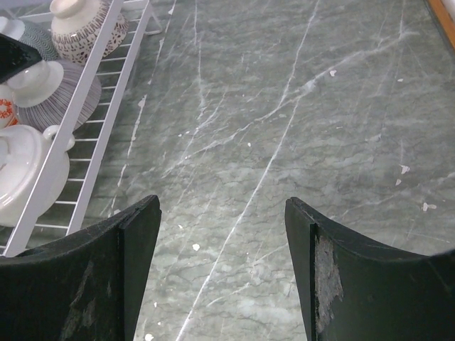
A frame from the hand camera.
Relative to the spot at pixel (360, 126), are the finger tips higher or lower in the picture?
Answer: lower
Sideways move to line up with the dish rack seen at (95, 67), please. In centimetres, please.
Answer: 14.8 cm to the left
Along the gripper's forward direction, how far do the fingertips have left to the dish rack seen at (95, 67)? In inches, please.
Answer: 7.7 in
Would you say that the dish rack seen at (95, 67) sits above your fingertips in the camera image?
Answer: yes
